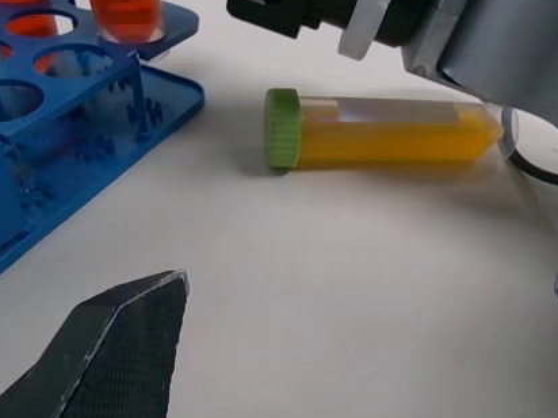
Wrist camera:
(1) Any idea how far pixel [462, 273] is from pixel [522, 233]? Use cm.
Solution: 4.1 cm.
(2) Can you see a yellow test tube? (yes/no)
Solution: Yes.
